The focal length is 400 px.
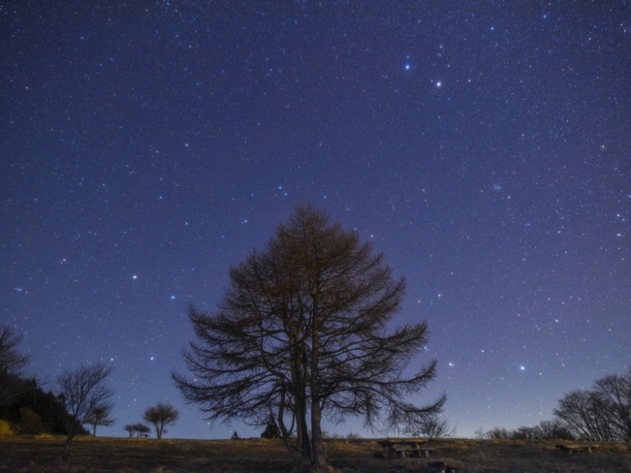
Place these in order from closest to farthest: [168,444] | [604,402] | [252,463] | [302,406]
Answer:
1. [302,406]
2. [252,463]
3. [168,444]
4. [604,402]

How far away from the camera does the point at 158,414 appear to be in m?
50.2

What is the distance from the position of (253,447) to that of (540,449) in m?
16.4

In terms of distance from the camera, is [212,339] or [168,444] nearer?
[212,339]

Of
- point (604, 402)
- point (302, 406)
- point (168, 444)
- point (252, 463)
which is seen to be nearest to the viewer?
point (302, 406)

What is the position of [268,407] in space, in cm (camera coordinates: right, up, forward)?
(-158, -585, 1343)

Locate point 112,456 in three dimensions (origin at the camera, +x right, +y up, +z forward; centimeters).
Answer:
(-1002, -1091, 1956)

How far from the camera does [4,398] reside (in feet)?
82.8

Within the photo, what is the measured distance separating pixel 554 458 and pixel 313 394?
13544mm

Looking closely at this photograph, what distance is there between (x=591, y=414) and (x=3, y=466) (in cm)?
5996

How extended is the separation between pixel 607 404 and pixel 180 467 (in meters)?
52.7

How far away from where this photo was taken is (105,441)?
2957cm

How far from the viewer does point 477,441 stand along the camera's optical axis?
26389 millimetres

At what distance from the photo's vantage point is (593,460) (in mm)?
17709

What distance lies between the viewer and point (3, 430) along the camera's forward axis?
3577 cm

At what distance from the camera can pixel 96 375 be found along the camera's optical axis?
67.2 feet

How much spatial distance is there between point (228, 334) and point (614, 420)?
53.5m

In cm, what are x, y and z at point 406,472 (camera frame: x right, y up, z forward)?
(327, -851, 1418)

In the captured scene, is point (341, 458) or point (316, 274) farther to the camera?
point (341, 458)

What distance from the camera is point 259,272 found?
47.3ft

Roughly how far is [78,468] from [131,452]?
332 inches

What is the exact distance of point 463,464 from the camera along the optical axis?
1573 centimetres

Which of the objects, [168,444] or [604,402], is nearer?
[168,444]
